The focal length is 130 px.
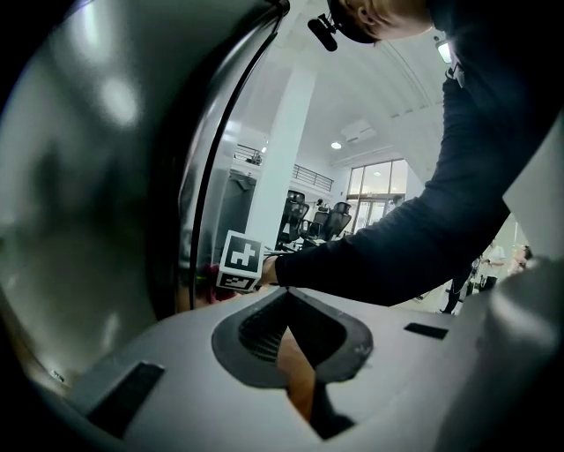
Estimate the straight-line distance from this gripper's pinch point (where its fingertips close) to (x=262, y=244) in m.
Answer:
0.115

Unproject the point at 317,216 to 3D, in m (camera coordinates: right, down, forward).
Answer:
(0.809, -0.145, 3.274)

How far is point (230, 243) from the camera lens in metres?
0.192

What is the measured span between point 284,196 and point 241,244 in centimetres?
76.6

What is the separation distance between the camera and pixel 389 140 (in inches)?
157.89

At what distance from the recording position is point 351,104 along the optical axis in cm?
328.2

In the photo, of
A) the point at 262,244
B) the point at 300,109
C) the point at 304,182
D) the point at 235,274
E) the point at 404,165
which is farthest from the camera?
the point at 304,182

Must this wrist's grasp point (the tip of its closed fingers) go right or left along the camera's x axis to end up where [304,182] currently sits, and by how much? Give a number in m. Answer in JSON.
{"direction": "right", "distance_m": 1.008}

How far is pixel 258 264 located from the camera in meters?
0.196

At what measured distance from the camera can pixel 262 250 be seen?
0.210 m

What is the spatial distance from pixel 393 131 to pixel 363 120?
1246 mm

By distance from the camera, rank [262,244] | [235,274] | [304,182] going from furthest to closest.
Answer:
[304,182] > [262,244] > [235,274]

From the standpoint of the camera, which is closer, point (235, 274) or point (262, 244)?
point (235, 274)

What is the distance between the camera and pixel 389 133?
147.87 inches

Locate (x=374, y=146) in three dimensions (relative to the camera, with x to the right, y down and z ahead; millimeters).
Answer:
(3890, -3281, 4694)

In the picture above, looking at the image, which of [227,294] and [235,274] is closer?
[235,274]

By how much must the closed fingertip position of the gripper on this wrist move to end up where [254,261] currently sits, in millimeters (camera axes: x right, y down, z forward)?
(-55, 6, 85)

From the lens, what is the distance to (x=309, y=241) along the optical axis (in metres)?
1.212

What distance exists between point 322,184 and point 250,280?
25.193 ft

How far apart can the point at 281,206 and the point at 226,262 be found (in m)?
0.779

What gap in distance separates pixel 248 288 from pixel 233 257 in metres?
0.074

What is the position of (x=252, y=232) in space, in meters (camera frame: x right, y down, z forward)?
(-0.222, 0.068, 0.884)

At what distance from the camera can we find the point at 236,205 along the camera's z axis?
1.249 metres

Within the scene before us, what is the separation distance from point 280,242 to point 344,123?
16.982 feet

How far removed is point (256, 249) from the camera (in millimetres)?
206

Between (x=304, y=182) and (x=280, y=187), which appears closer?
(x=280, y=187)

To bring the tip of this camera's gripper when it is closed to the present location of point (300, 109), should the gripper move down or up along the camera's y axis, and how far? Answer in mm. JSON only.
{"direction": "up", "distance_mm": 956}
